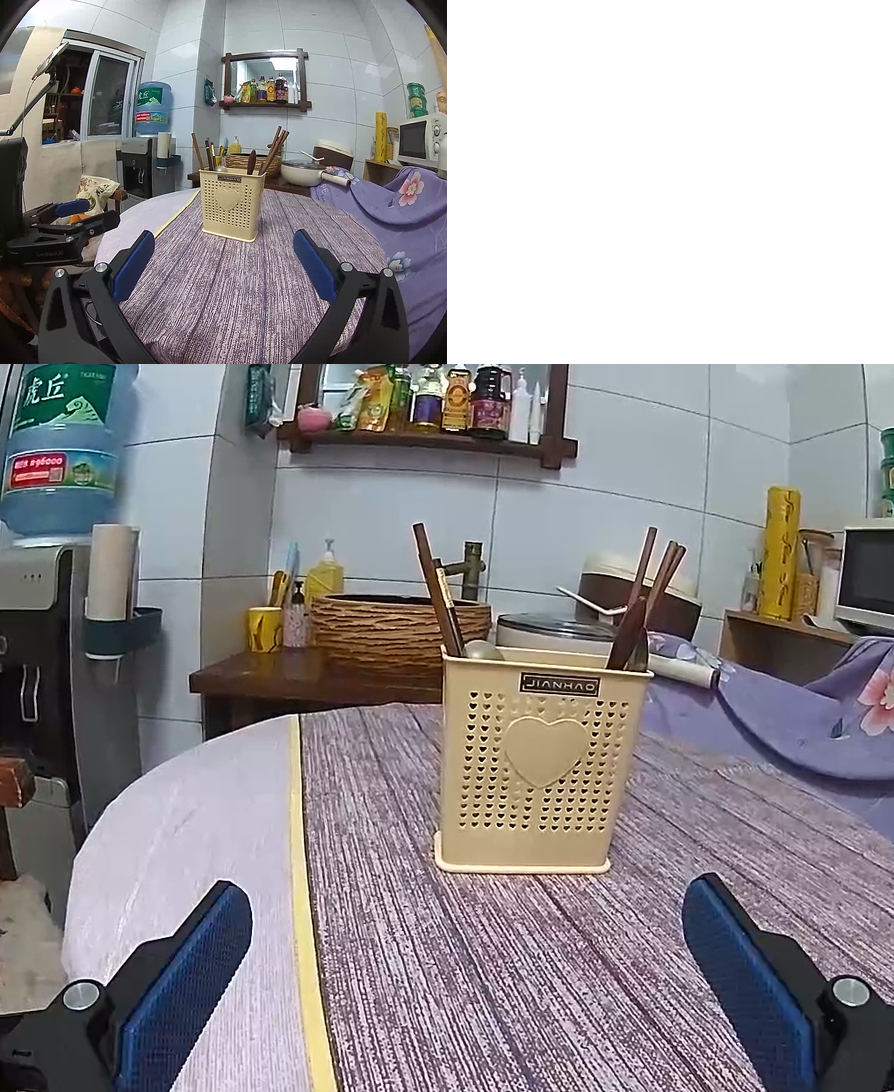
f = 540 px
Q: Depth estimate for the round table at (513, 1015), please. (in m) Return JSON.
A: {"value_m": 0.246}
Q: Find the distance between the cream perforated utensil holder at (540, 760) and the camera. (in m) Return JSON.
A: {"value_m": 0.360}
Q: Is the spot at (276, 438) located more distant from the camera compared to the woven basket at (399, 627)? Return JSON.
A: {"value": true}
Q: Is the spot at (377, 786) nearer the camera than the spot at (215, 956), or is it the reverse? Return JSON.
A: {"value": "spot at (215, 956)"}
